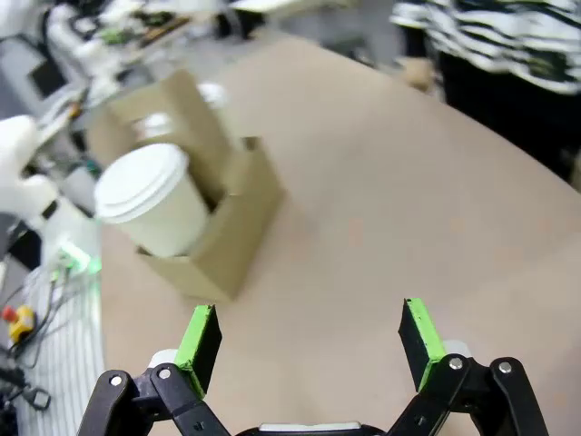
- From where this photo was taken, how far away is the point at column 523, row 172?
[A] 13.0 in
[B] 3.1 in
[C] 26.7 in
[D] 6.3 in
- [A] 13.0 in
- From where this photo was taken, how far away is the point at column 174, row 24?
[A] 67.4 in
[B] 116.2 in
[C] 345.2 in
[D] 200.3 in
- [A] 67.4 in
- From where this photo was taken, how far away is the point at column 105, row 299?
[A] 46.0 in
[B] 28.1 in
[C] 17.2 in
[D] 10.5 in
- [C] 17.2 in
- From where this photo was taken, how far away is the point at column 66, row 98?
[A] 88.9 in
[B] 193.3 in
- [A] 88.9 in
